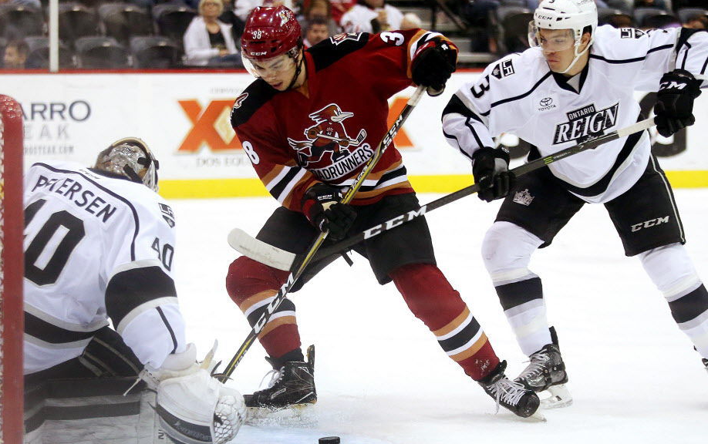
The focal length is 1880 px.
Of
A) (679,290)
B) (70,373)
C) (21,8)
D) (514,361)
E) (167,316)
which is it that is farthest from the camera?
(21,8)

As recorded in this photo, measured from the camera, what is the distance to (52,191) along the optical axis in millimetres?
3677

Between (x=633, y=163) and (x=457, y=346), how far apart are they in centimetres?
85

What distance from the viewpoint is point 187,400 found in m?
3.76

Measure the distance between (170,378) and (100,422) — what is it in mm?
481

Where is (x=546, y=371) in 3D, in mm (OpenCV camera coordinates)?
(526, 410, 5141)

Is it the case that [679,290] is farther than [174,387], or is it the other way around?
[679,290]

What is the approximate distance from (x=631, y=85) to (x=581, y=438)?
114cm

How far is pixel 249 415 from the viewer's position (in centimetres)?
491

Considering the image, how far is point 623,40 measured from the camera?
514cm

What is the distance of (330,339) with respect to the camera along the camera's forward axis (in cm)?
648

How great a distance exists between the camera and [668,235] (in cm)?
513

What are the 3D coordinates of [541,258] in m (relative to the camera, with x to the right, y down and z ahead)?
(0.90, 0.18, 9.03)

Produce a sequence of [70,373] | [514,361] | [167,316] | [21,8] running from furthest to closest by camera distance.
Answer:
[21,8] > [514,361] > [70,373] > [167,316]

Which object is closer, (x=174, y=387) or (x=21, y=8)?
(x=174, y=387)

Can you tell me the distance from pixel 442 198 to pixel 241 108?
1.97 ft

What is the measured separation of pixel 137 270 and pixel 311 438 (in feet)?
3.81

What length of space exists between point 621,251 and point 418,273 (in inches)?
180

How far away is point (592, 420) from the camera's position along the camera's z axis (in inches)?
191

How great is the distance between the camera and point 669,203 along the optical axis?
5219 mm

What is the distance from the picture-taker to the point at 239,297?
508 centimetres

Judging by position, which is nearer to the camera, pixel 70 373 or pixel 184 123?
pixel 70 373

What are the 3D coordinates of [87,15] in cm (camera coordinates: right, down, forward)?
(-173, -134, 1221)
